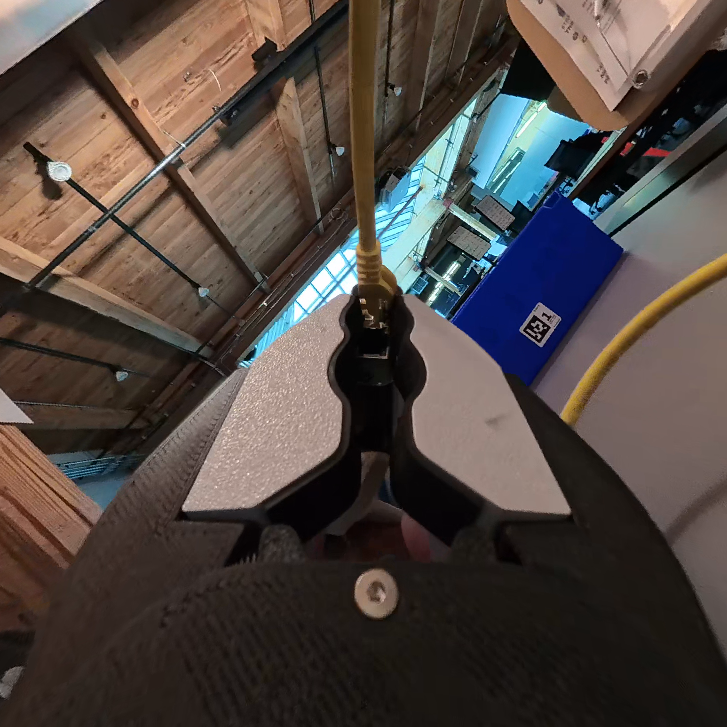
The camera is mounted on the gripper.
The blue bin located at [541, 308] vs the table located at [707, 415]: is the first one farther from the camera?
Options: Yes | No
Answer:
Yes
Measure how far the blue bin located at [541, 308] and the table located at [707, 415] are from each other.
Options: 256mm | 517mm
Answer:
256mm
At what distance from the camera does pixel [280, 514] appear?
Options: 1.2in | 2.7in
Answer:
2.7in
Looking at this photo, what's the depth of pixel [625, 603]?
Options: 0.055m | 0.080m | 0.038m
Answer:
0.055m
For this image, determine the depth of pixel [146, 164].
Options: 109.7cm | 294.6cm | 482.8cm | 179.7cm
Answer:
294.6cm
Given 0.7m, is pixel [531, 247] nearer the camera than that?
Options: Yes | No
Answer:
Yes
